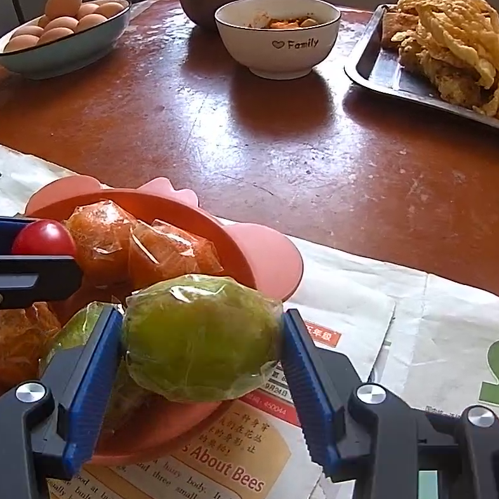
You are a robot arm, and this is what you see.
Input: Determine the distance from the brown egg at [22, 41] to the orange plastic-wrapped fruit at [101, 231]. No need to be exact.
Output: Around 0.36 m.
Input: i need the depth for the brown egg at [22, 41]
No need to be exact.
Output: Around 0.40 m.
